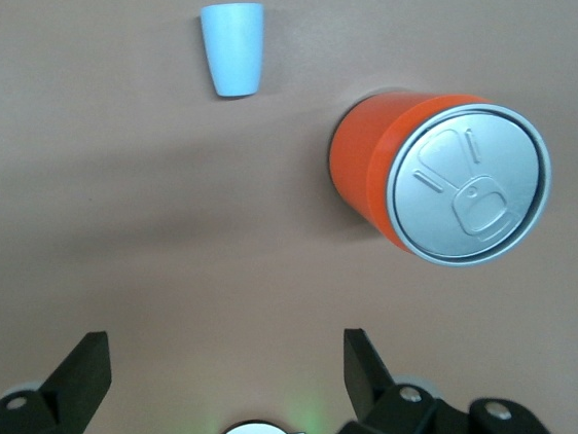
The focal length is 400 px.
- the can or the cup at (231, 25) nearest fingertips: The can
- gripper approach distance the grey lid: 8.9 inches
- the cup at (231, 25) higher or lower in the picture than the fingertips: Higher
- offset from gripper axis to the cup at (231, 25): 0.4 inches left / 8.6 inches up
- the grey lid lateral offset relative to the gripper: 8.8 inches right
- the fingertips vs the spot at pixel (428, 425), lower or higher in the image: Higher
